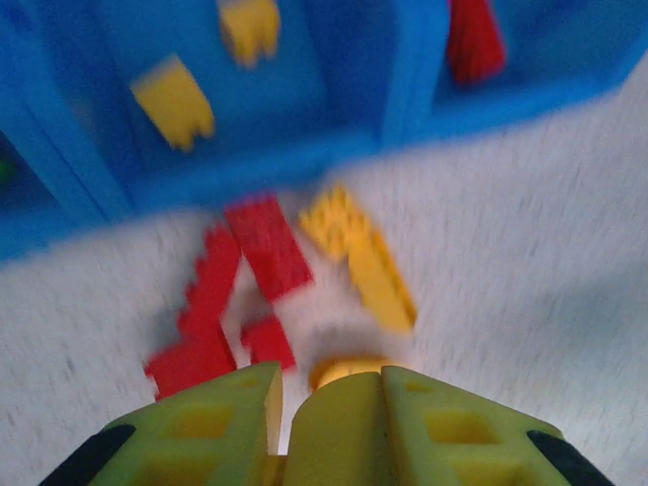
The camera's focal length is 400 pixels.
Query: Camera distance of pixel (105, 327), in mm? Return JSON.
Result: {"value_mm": 232}
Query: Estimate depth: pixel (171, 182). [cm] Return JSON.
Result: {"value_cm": 19.0}
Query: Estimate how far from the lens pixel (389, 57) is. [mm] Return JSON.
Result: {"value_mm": 175}
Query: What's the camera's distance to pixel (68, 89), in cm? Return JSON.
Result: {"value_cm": 14.3}
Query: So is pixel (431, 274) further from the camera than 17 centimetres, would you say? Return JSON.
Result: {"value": true}
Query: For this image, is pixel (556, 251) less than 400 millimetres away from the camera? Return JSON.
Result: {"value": true}
